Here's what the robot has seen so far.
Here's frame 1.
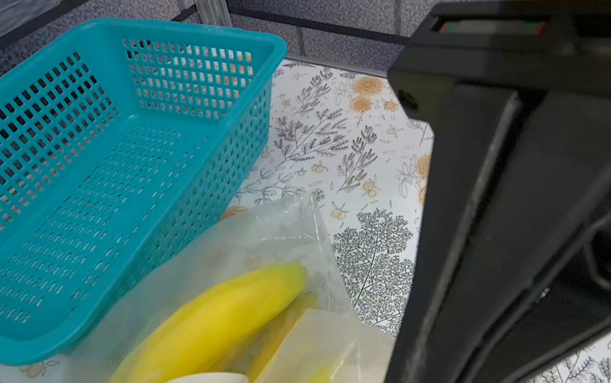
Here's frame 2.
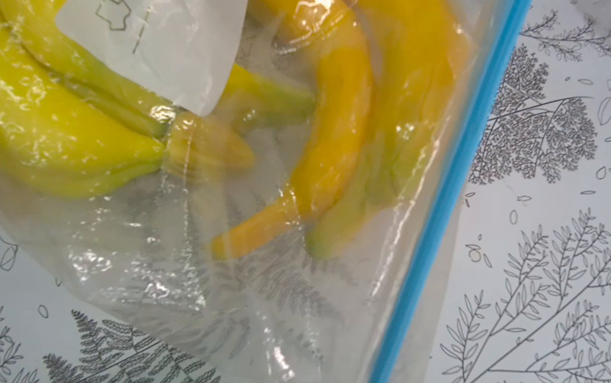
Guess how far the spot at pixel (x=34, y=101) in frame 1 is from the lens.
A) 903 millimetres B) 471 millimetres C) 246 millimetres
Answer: B
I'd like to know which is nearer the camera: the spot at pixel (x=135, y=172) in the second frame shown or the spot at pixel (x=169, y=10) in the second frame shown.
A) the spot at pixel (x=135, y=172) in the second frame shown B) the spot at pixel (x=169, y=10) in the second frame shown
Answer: B
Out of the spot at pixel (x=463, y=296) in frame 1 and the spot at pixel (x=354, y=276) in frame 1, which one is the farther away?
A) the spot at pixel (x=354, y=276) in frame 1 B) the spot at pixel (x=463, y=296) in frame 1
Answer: A
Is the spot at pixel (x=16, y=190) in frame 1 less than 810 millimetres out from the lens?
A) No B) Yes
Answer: B
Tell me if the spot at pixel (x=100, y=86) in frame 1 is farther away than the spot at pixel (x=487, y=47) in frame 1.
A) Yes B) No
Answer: A
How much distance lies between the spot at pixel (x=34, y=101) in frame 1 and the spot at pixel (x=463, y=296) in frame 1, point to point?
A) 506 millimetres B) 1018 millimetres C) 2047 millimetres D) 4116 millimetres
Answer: A
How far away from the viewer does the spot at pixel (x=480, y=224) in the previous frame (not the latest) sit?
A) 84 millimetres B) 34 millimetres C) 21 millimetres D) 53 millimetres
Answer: A
